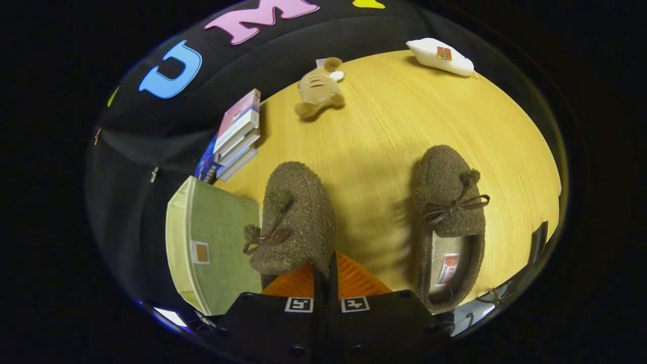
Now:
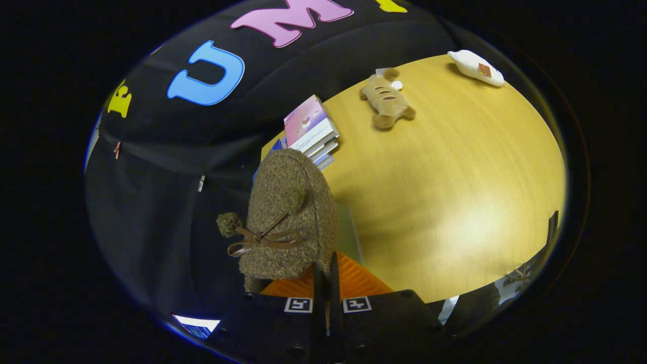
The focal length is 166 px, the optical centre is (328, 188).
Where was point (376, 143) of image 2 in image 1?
[297, 135]
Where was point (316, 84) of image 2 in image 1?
[263, 78]
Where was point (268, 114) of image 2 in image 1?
[216, 108]
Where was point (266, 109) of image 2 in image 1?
[215, 103]
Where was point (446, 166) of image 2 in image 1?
[369, 158]
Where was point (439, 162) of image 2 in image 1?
[360, 153]
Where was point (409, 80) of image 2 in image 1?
[356, 71]
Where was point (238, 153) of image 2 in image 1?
[189, 147]
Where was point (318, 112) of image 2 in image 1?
[248, 104]
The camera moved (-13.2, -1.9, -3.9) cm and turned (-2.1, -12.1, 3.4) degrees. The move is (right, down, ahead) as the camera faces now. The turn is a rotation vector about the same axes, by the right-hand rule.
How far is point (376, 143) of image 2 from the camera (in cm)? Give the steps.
In image 1: (297, 135)
Lens distortion: too large to triangulate
Depth by eye ≈ 41.7 cm
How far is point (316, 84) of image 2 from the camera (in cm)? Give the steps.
In image 1: (263, 78)
Lens distortion: too large to triangulate
Depth by eye ≈ 54.1 cm
